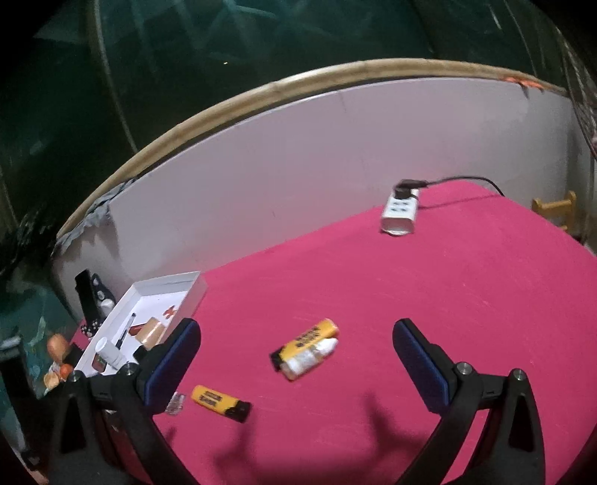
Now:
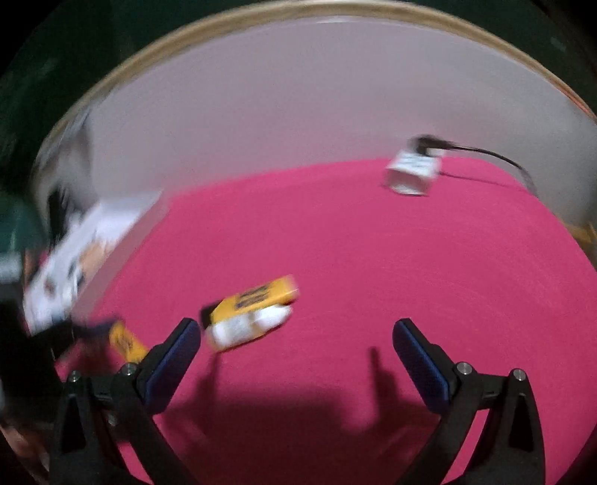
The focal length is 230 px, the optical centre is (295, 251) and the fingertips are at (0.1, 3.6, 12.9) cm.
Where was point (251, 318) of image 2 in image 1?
[312, 351]
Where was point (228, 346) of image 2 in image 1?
[301, 373]
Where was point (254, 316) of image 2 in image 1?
[314, 349]
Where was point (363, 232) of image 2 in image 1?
[374, 273]
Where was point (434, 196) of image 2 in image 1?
[420, 229]
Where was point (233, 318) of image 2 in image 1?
[299, 353]
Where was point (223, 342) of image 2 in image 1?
[296, 371]
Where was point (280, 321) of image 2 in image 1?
[332, 349]
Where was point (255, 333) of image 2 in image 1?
[318, 360]
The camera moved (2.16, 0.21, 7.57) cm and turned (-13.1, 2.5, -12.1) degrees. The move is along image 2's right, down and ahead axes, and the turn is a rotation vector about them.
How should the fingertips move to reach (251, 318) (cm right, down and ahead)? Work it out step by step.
In image 1: (312, 351)
Lens distortion: small
Without the rotation = (312, 351) rotated by (13.1, -2.5, 12.1) degrees = (287, 294)
Disparity in x = 287 − 251 = 36 px
Pixels from centre = 287 − 295 = -8 px
Depth = (focal length × move right − pixels from centre × move ahead) ÷ disparity = (230 × 2.16 − (-8) × 7.57) ÷ 36 = (496.8 − (-60.56)) ÷ 36 = 557.36 ÷ 36 = 15.5 cm
Right of the camera ≈ -3.2 cm
Down from the camera ≈ 4.7 cm
Offset = (right, down, depth) − fingertips = (-3.2, 4.7, 15.5) − (0.1, 3.6, 12.9) = (-3.3, 1.1, 2.6) cm
Would closing now pinch that exact spot? no
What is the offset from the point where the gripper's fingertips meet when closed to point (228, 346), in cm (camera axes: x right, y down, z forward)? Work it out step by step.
In image 1: (301, 373)
Lens distortion: large, but it mostly cancels out here
Without the rotation = (301, 373) rotated by (13.1, -2.5, 12.1) degrees = (273, 310)
Disparity in x = 273 − 228 = 45 px
Pixels from centre = 273 − 295 = -22 px
Depth = (focal length × move right − pixels from centre × move ahead) ÷ disparity = (230 × 2.16 − (-22) × 7.57) ÷ 45 = (496.8 − (-166.54)) ÷ 45 = 663.34 ÷ 45 = 14.7 cm
Right of the camera ≈ -4.8 cm
Down from the camera ≈ 6.7 cm
Offset = (right, down, depth) − fingertips = (-4.8, 6.7, 14.7) − (0.1, 3.6, 12.9) = (-4.9, 3.1, 1.8) cm
Would closing now pinch that exact spot? no
